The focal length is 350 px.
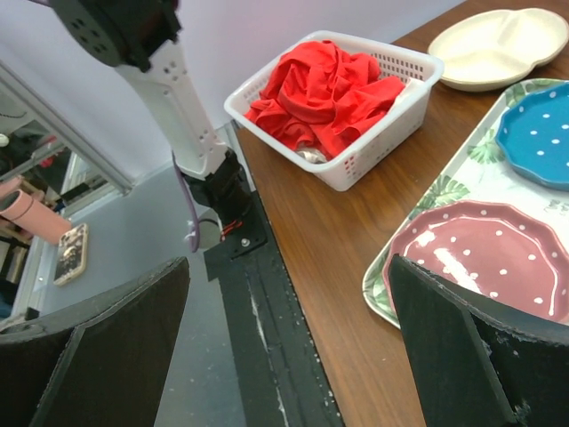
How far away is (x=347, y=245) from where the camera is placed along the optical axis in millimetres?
514

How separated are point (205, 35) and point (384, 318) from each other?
612 millimetres

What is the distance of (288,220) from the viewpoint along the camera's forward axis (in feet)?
1.92

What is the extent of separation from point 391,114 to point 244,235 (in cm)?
30.0

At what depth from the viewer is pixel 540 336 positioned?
6.2 centimetres

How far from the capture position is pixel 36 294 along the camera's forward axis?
735mm

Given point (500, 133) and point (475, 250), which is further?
point (500, 133)

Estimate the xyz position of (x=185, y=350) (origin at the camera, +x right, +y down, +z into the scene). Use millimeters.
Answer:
(-156, 194, 511)

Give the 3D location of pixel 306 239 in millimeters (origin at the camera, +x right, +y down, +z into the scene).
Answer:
(23, 32, 549)

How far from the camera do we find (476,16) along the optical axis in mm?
651

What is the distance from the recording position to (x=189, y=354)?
1.655ft

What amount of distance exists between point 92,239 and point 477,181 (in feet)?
2.52

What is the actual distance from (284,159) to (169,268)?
1.882 ft

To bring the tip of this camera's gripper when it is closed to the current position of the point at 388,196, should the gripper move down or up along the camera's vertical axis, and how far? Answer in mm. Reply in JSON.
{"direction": "up", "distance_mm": 53}

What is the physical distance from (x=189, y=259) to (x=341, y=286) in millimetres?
285

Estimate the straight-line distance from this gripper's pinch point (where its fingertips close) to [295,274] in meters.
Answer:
0.38

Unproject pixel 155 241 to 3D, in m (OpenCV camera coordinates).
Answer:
(-0.268, 0.044, 0.684)

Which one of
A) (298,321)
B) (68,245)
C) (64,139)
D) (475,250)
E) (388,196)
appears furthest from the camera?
(68,245)

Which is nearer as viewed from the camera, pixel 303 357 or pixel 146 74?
pixel 146 74

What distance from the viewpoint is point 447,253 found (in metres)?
0.43

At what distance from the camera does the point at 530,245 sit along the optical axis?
1.297 feet

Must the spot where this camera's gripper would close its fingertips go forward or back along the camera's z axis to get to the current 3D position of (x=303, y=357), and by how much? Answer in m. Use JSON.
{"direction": "forward", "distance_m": 0.290}

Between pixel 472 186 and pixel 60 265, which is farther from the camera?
pixel 60 265

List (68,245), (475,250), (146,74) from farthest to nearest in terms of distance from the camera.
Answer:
(68,245) → (475,250) → (146,74)

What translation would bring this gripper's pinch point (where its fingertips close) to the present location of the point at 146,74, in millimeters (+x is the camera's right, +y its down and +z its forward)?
(-145, -164, 201)

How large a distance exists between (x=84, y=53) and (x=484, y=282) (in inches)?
29.56

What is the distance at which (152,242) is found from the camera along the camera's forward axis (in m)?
0.69
